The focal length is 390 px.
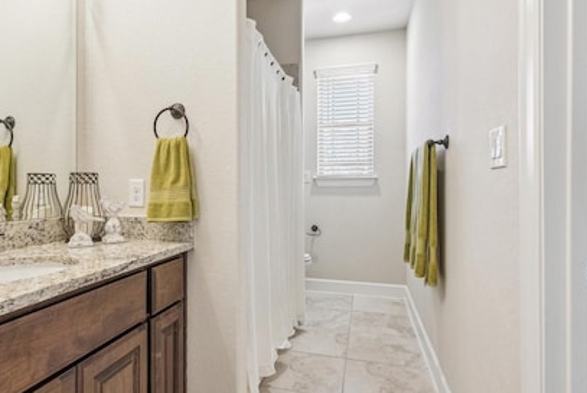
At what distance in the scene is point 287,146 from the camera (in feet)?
9.11

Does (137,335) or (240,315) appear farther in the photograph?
(240,315)

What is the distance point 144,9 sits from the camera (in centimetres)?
160

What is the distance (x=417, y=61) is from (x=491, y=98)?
1948mm

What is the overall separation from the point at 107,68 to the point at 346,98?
2824mm

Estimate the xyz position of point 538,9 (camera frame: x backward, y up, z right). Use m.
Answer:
(-0.99, 0.44, 0.56)

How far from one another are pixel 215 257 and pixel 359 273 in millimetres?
2679

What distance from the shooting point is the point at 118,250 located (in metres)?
1.34

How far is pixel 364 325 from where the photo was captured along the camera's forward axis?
3167mm

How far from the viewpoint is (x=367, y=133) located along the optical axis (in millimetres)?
4042

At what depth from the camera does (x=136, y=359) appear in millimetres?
1225

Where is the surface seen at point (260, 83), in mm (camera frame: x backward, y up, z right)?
(-2107, 620, -193)

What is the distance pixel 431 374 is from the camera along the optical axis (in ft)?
7.67

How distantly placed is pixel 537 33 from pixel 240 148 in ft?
3.28

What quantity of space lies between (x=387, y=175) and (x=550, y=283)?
9.98 feet

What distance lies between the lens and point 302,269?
302 centimetres

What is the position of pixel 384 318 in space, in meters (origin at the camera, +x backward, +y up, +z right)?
(-3.36, -1.01, 0.73)

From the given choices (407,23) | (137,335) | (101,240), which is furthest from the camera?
(407,23)

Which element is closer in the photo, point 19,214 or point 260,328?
point 19,214

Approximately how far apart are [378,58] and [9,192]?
139 inches

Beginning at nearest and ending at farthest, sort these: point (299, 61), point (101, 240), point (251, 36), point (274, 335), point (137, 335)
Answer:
1. point (137, 335)
2. point (101, 240)
3. point (251, 36)
4. point (274, 335)
5. point (299, 61)

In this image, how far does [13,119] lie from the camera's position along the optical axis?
1360 millimetres

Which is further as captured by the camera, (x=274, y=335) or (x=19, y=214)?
(x=274, y=335)
